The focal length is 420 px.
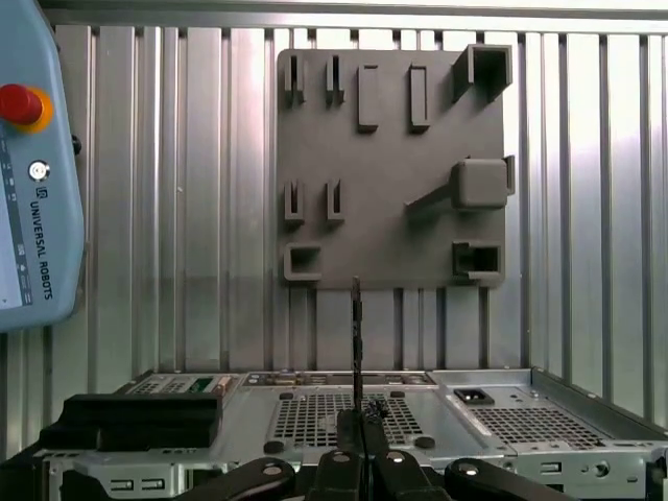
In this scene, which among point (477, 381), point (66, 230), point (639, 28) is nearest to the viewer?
point (66, 230)

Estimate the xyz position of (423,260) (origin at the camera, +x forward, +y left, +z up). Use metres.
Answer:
(0.376, -0.082, -0.004)

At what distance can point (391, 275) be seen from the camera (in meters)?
0.375

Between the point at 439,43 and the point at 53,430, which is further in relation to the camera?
the point at 439,43

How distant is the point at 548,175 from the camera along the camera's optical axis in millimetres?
387

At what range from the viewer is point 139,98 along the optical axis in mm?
374

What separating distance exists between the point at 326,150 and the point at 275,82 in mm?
79

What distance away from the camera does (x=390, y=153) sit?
0.375m

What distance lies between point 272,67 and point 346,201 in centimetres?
14.2

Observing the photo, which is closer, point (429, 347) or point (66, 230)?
point (66, 230)

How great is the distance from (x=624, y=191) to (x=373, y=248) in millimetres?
248

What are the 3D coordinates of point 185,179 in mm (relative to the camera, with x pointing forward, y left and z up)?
(375, 134, 70)

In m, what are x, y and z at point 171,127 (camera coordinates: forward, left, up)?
(0.374, 0.146, 0.117)

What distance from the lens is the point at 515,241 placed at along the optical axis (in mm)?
384

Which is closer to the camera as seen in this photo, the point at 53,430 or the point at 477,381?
the point at 53,430

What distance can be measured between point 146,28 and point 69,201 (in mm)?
176

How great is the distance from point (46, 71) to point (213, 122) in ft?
0.438

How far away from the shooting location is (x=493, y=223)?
0.377 metres

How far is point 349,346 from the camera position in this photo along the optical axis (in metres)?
0.378

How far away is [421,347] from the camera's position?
1.251ft

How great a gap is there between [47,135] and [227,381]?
245 millimetres

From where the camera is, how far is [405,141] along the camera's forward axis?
0.375m

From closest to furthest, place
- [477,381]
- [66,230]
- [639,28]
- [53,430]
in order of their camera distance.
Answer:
[53,430]
[66,230]
[477,381]
[639,28]
